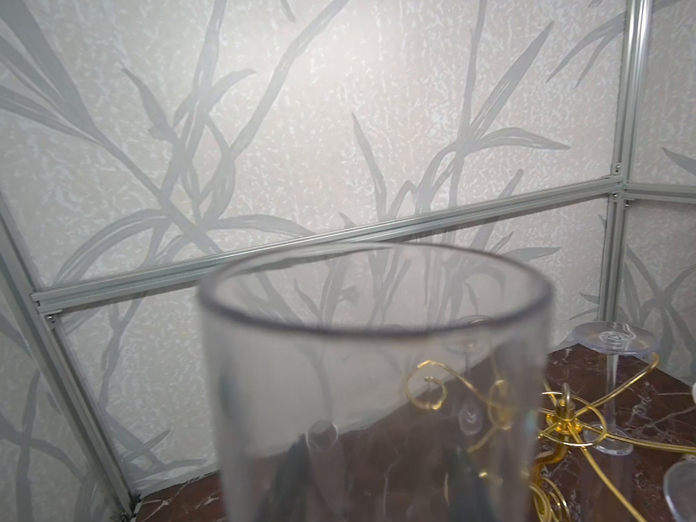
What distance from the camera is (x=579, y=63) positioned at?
69.1 cm

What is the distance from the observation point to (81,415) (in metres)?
0.60

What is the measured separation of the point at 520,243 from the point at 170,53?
0.77m

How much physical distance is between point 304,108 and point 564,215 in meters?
0.65

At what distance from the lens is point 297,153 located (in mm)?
618

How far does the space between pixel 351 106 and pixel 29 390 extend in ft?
2.20

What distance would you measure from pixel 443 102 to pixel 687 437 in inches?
28.96

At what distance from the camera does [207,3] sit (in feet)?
1.76

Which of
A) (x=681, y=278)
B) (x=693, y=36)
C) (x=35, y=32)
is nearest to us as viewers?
(x=35, y=32)

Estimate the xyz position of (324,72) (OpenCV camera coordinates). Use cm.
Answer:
(-3.6, -30.8, 59.5)

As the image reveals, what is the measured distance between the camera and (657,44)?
65.8 centimetres

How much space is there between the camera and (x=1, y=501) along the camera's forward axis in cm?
46.9

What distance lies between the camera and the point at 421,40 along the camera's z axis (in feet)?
2.02

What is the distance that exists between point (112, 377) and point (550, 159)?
0.99m

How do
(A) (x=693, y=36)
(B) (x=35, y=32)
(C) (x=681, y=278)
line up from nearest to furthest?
1. (B) (x=35, y=32)
2. (A) (x=693, y=36)
3. (C) (x=681, y=278)

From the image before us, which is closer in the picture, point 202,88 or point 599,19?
point 202,88

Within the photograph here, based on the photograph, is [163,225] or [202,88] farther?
[163,225]

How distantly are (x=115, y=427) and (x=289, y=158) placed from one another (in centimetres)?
57.3

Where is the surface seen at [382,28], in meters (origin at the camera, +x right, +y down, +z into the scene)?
(0.065, -0.386, 0.596)

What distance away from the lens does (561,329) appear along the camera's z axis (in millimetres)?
862

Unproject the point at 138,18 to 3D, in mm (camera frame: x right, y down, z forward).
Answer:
(-303, -332, 525)

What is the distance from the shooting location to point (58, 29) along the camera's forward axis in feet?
1.68
